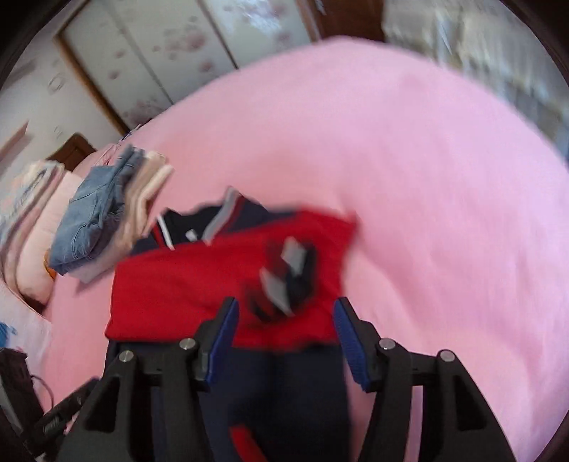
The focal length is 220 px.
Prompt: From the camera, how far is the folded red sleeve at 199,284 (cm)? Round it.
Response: That's 20 cm.

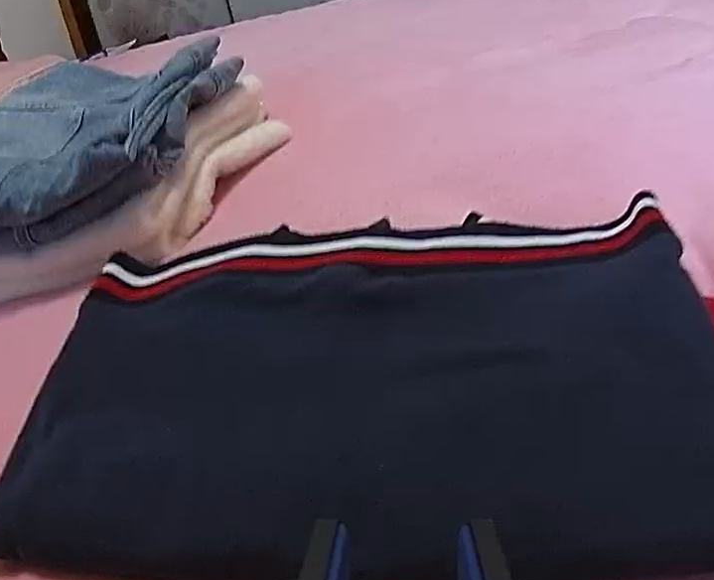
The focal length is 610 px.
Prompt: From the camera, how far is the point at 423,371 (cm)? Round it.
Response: That's 23 cm.

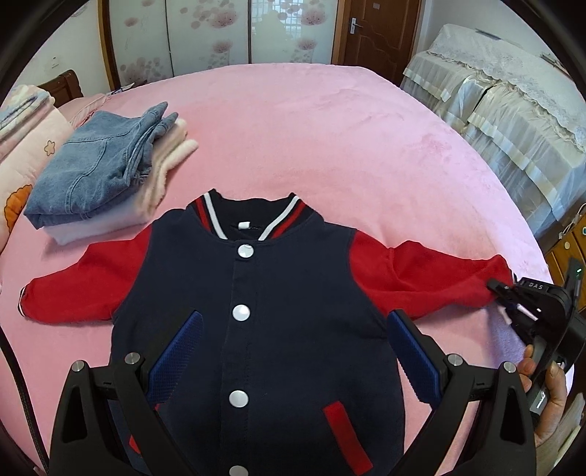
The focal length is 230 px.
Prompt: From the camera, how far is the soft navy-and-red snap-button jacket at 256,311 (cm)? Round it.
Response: That's 21 cm.

